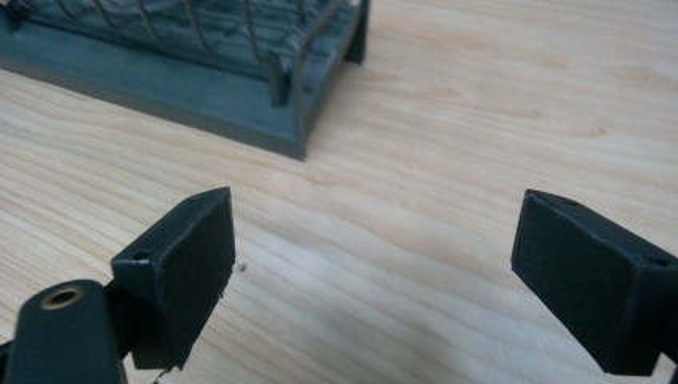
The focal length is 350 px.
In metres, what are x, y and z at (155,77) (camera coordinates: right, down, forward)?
(-0.101, -0.063, 0.191)

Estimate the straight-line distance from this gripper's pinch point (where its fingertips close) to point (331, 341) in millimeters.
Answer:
49

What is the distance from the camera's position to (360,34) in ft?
0.71

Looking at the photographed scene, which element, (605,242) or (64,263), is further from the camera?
(64,263)

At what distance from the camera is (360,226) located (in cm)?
15.2

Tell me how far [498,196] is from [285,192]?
0.10m

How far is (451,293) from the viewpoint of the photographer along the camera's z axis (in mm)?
134

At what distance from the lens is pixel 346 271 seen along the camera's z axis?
0.14 meters

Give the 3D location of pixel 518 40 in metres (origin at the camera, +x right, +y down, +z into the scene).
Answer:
(0.129, -0.108, 0.247)

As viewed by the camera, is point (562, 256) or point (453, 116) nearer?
point (562, 256)

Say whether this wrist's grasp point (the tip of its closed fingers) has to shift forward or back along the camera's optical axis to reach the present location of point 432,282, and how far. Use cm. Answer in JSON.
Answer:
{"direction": "forward", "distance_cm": 2.5}

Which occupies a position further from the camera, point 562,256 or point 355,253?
point 355,253

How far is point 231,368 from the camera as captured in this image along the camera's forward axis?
11.8 centimetres

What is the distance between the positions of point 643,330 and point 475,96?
17.0cm

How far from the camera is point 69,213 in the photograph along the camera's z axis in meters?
0.16

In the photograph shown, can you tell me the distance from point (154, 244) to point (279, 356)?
0.246 ft

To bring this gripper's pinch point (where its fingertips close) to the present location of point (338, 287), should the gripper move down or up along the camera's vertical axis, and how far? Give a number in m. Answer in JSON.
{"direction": "down", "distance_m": 0.031}

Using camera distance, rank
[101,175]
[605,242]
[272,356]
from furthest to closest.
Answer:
[101,175], [272,356], [605,242]

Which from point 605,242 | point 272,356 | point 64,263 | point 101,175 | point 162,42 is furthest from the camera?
point 162,42

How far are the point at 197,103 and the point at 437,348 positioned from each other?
6.29 inches

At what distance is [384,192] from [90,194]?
0.14m

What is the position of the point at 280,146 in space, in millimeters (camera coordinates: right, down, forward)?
(-29, -22, 173)

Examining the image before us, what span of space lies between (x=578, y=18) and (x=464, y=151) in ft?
0.61

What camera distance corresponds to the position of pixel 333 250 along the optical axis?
0.476 feet

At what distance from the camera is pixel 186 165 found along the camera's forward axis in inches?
6.84

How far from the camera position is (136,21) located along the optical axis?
204 millimetres

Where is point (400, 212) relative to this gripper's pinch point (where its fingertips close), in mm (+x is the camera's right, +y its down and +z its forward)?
(19, 3, 45)
